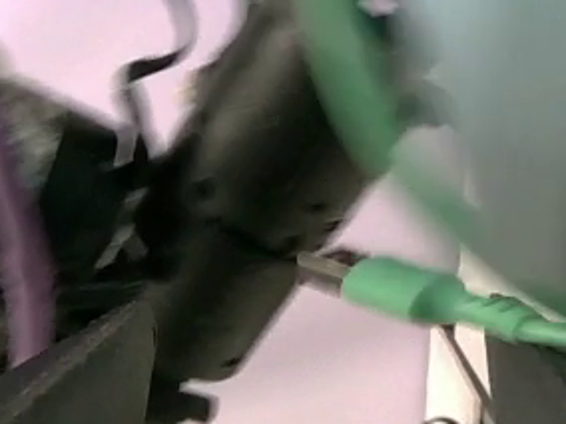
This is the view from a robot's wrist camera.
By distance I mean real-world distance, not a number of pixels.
Prompt: If I drew a straight line from the spot at pixel (276, 241) to the spot at pixel (329, 178), how long would it be?
Response: 23 millimeters

Prompt: Could you estimate how far the spot at pixel (16, 401) is from the camera?
Response: 98 millimeters

Prompt: If I'm looking through this camera, how far away is the spot at pixel (16, 249)?
Response: 196 millimeters

Prompt: Where along the depth axis is the spot at pixel (311, 279), counting from the camera?
Response: 228 millimeters

Prompt: how about the spot at pixel (276, 241), is it farther than 300 millimeters from the camera
Reply YES or NO.
Response: NO

